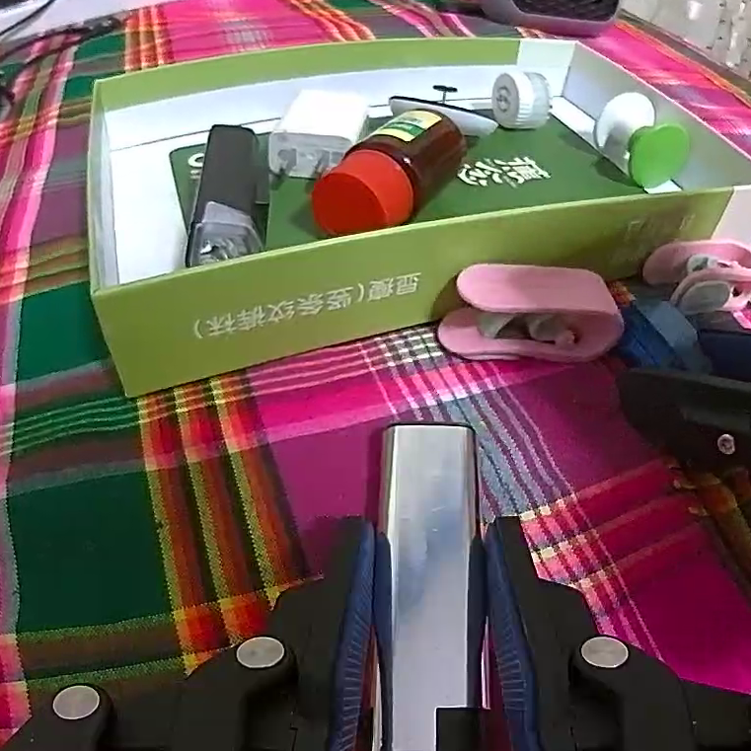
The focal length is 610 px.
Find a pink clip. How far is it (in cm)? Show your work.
Location: (563, 303)
Endpoints: (456, 310), (621, 316)
Size in the image = √((621 - 456)² + (316 - 310)²) = 165 px
True size ≈ 4.6 cm
Depth = focal length · true size / size in the image = 610 · 4.6 / 165 = 17.0 cm
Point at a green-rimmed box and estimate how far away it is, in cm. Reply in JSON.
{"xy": [175, 326], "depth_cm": 13.2}
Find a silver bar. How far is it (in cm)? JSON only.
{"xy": [432, 570], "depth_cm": 11.4}
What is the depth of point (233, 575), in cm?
11.8
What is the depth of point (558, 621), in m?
0.084
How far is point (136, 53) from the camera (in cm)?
30.4
